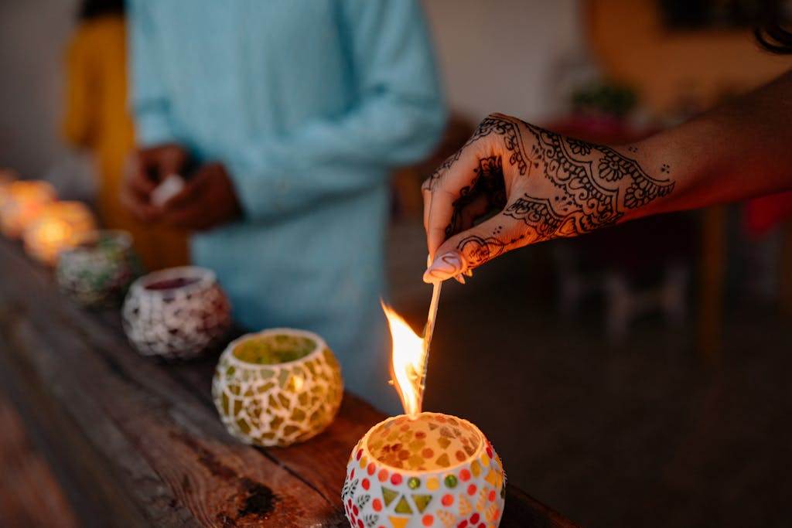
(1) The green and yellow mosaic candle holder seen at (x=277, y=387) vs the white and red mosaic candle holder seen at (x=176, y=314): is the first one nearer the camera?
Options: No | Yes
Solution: Yes
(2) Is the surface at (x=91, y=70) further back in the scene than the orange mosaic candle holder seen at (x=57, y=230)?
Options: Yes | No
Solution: Yes
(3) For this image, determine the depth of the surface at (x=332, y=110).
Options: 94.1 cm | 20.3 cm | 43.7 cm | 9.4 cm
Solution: 94.1 cm
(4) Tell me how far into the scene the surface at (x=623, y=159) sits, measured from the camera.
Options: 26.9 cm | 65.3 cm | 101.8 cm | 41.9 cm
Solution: 65.3 cm
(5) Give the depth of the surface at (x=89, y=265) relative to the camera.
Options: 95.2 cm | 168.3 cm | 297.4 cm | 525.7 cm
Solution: 95.2 cm
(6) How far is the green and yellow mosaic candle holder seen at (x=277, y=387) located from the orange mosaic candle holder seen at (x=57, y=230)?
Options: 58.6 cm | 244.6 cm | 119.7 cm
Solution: 58.6 cm
